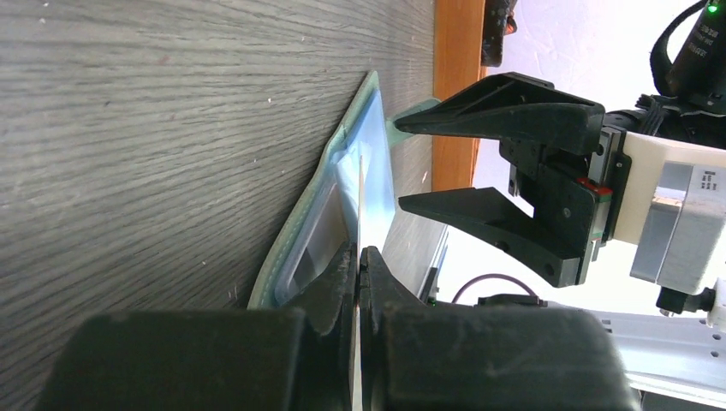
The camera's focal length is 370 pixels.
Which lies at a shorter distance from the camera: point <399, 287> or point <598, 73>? point <399, 287>
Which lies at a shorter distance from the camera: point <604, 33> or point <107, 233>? point <107, 233>
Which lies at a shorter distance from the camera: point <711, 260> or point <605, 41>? point <711, 260>
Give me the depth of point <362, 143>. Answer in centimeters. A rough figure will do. 18 cm
